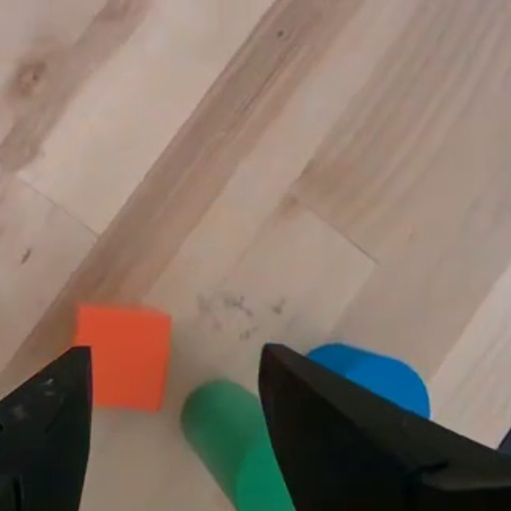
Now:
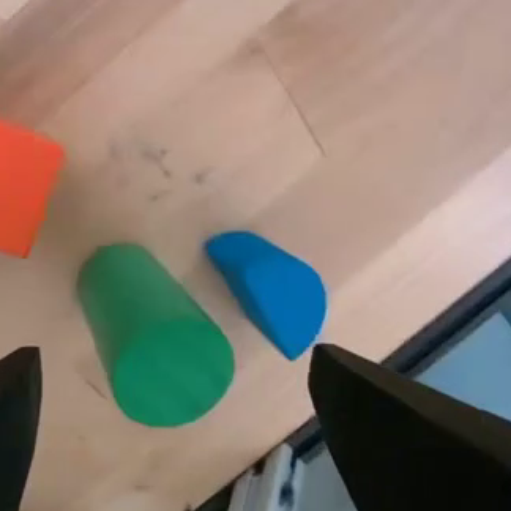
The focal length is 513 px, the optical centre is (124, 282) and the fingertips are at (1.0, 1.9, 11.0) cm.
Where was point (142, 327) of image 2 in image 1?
[248, 452]
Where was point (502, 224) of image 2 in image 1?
out of view
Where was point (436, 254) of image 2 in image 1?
out of view
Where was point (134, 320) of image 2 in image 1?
[241, 447]
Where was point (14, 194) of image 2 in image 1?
[142, 360]
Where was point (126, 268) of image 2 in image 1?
[224, 402]
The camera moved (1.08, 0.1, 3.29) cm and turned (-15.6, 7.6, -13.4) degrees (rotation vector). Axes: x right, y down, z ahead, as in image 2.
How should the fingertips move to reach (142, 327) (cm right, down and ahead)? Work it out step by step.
Match in image 1: (248, 452)
Lens distortion: small
Corrected for the turn = (248, 452) rotated by (15.6, -7.6, 13.4) degrees = (150, 320)
Parallax in x = 150 - 142 = 8 px, too small to triangulate
Depth ≈ 11.9 cm
Right of the camera = (x - centre x) * depth / focal length = (142 - 124) * 11.9 / 513 = 0.4 cm
Down from the camera = (y - centre y) * depth / focal length = (327 - 282) * 11.9 / 513 = 1.0 cm
From the fingertips = (right, down, depth) - fingertips = (0.4, 1.0, 11.9) - (1.0, 1.9, 11.0) = (-0.6, -0.9, 0.9) cm
Between the fingers? maybe
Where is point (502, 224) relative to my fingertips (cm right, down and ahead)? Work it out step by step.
Match in image 1: out of view, so can't triangulate
Depth ≈ 20.0 cm
Right of the camera ≈ 15.0 cm
Down from the camera ≈ -2.3 cm
From the fingertips = (right, down, depth) - fingertips = (15.0, -2.3, 20.0) - (1.0, 1.9, 11.0) = (14.0, -4.2, 9.0) cm
Between the fingers? no
